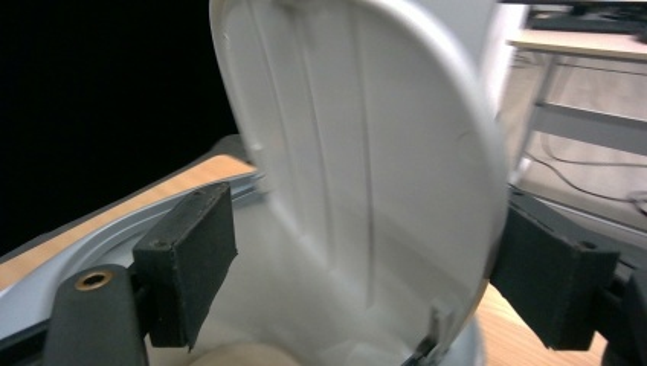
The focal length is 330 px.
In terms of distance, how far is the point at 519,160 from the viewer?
169.5cm

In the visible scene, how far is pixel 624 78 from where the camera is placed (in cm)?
238.8

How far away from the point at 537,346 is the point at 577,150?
206.9 centimetres

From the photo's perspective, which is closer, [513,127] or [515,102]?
[513,127]

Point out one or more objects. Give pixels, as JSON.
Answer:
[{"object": "lid", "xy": [359, 153]}]

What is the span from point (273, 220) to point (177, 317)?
0.539ft

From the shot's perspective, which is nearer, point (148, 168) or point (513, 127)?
point (148, 168)

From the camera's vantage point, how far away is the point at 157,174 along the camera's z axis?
144.6cm

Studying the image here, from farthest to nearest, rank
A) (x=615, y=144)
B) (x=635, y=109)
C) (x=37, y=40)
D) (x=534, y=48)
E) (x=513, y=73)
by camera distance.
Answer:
(x=513, y=73)
(x=635, y=109)
(x=615, y=144)
(x=534, y=48)
(x=37, y=40)

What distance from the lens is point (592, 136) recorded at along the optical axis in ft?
4.876

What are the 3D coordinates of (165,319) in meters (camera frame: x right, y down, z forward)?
(-0.034, 0.029, 0.071)

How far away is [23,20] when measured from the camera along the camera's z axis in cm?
88.6

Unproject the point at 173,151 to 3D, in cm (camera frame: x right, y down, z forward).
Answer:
(-66.1, -13.7, 146.3)

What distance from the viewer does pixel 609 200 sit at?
1.573 metres

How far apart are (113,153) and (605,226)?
6.688ft

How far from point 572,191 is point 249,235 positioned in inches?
75.17

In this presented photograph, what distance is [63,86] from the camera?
1.020 metres

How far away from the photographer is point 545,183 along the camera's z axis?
1.701m
